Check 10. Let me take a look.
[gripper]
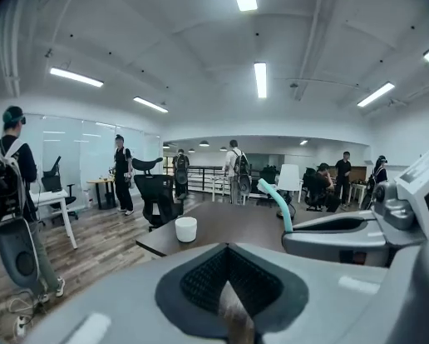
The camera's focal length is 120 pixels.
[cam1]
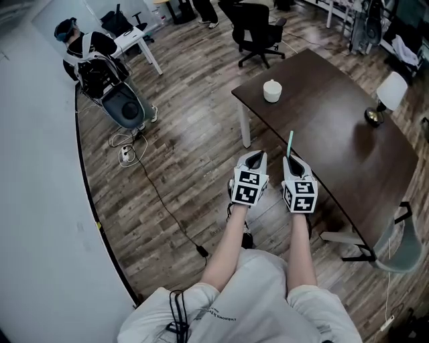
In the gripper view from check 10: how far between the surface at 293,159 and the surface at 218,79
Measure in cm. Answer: About 376 centimetres.
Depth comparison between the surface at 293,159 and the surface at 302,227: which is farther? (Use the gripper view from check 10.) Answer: The surface at 293,159.
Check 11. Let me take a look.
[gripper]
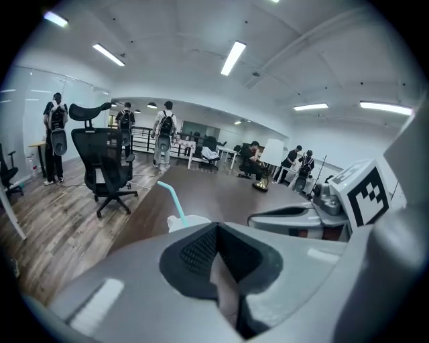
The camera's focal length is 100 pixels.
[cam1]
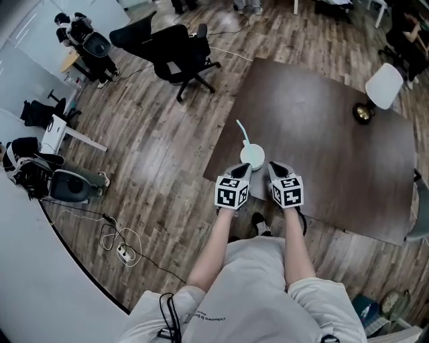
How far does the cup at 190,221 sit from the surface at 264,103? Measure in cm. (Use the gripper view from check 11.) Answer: About 433 centimetres.
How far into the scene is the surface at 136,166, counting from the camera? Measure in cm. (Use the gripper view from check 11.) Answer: About 211 centimetres.
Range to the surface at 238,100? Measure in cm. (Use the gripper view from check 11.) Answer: About 296 centimetres.
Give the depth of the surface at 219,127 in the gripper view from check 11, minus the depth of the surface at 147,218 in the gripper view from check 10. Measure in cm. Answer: 307 centimetres.
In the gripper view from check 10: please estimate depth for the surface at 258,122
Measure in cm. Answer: About 350 centimetres.
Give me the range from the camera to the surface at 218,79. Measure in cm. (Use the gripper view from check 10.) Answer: About 310 centimetres.
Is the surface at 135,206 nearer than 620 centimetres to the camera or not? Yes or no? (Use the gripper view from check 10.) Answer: Yes.
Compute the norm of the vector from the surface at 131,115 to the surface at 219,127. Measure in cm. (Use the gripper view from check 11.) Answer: About 357 centimetres.
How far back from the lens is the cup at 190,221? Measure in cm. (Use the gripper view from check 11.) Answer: About 20 centimetres.
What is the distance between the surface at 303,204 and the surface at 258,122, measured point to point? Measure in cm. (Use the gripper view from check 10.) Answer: About 274 centimetres.
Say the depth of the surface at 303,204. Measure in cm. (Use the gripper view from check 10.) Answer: About 297 centimetres.
